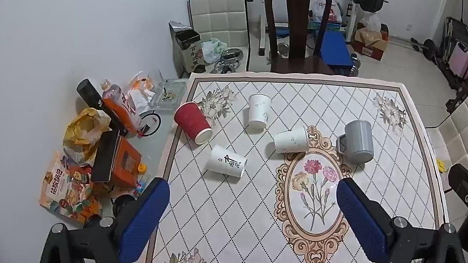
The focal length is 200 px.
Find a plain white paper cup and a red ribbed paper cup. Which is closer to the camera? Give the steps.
Plain white paper cup: at (223, 161), depth ≈ 49.2 cm
Red ribbed paper cup: at (190, 118), depth ≈ 56.5 cm
Compare the depths: 49.2 < 56.5
Answer: plain white paper cup
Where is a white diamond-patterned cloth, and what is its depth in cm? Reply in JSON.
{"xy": [219, 233], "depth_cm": 43.8}
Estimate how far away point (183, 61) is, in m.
1.158
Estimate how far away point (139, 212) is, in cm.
7.9
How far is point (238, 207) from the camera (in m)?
0.477
